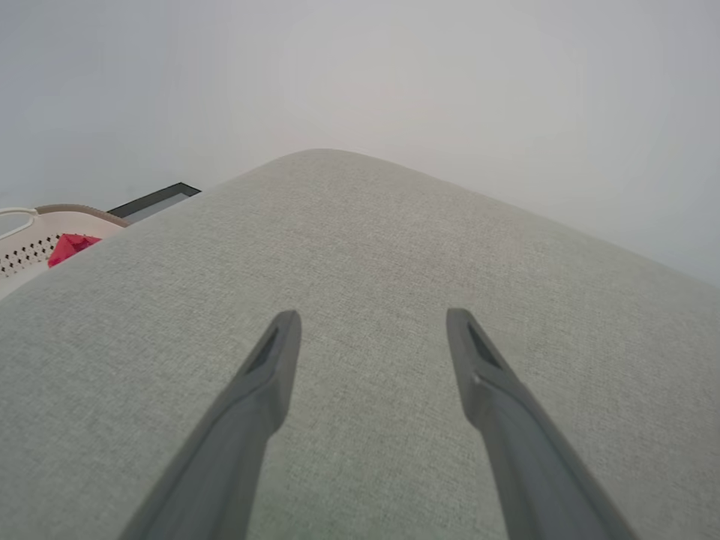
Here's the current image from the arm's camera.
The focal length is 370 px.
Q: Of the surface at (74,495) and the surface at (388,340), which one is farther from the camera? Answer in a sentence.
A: Comparing the surface at (388,340) with the surface at (74,495), the object at greater depth is the surface at (388,340).
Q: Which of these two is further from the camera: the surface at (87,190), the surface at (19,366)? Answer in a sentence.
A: Out of the surface at (87,190) and the surface at (19,366), the one further from the camera is the surface at (87,190).
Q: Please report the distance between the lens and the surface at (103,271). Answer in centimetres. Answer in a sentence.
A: The picture puts the surface at (103,271) at a depth of 26.4 centimetres.
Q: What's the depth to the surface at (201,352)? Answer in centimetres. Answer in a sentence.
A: The distance from the camera to the surface at (201,352) is 21.9 centimetres.
